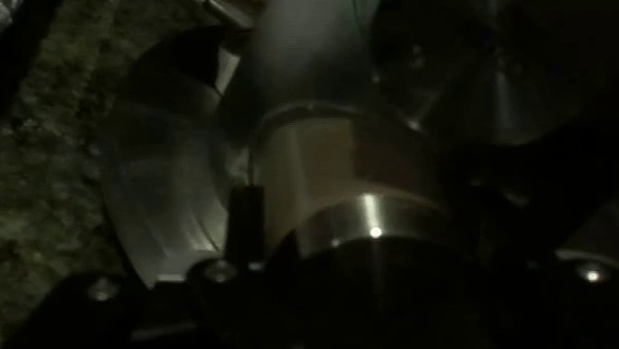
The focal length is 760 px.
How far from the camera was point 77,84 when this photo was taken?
11.11 inches

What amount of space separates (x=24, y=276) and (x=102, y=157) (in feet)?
0.164

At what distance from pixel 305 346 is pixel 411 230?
48mm

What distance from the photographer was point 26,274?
0.687 ft

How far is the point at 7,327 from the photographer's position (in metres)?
0.195

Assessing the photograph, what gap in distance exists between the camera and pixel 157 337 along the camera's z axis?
0.373ft

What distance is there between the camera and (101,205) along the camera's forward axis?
0.795ft

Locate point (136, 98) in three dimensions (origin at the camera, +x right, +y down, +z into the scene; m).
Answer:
(-0.060, -0.026, 0.258)

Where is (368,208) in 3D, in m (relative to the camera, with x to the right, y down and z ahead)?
(0.011, 0.006, 0.146)

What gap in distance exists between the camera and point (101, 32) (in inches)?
12.41

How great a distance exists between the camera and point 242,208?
0.160 meters

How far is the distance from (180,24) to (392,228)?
0.234 m

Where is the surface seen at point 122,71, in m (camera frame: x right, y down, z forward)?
(-0.076, -0.042, 0.301)

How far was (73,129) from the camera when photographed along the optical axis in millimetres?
263

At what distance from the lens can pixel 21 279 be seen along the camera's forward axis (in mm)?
207
